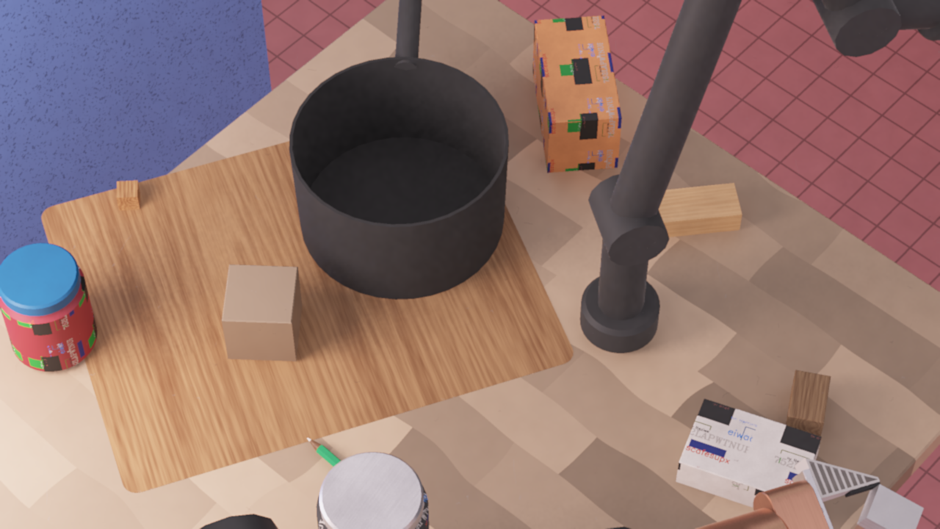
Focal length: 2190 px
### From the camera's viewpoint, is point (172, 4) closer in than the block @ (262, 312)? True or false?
False

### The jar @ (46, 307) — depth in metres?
The camera is 1.90m from the jar @ (46, 307).

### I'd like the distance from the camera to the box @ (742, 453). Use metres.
The box @ (742, 453) sits about 1.89m away.

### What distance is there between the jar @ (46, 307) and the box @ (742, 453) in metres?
Looks like 0.61m.

